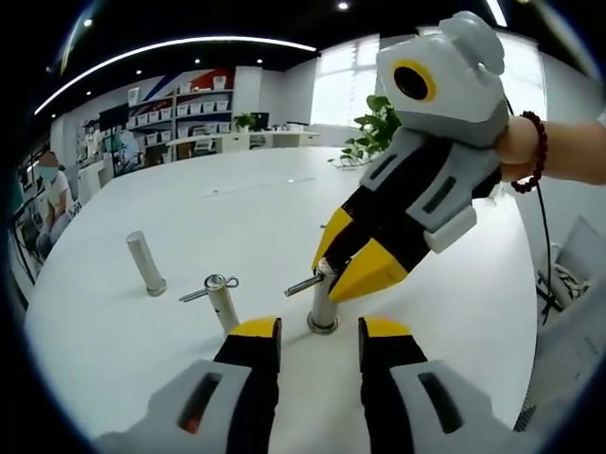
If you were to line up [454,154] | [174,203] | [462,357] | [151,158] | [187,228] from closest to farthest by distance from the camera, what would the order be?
[454,154], [462,357], [187,228], [174,203], [151,158]

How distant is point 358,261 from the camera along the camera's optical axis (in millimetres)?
112

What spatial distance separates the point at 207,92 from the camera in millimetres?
3455

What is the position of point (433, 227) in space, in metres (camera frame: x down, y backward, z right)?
(-0.001, -0.088, 0.058)

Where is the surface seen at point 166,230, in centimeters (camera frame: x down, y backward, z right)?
(0.0, -25.1, -23.5)

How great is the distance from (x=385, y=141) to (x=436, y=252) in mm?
684

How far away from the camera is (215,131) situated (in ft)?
13.393

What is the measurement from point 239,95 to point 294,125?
6.977 ft

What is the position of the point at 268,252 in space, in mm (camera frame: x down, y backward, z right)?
(26, -236, -57)

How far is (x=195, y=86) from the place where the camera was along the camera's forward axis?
3.312 metres

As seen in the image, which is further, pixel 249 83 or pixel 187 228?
pixel 249 83

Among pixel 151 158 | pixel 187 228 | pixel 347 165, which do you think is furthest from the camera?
pixel 151 158

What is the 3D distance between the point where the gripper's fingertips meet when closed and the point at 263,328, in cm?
4.2

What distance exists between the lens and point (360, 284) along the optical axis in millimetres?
108

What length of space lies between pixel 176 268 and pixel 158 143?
204.05 inches

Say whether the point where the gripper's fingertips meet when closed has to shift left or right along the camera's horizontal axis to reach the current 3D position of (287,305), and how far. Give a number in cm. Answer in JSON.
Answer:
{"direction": "left", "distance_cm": 2.9}

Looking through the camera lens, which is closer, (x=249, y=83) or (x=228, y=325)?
(x=228, y=325)

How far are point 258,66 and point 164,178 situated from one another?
546.1cm

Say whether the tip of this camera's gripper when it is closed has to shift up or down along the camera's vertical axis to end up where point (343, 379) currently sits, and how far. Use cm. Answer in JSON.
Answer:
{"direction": "down", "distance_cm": 4.8}

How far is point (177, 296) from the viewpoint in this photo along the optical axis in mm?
156

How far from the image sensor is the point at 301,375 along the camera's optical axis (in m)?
0.115

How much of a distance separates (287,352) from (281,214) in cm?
23.4

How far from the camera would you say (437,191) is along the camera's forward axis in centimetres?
9.3

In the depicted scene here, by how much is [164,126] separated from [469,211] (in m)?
5.396

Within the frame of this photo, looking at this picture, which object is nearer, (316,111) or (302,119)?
(316,111)

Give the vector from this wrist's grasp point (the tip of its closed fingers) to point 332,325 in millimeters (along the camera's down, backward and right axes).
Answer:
(20, -35, 10)

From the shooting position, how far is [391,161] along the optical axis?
0.415 feet
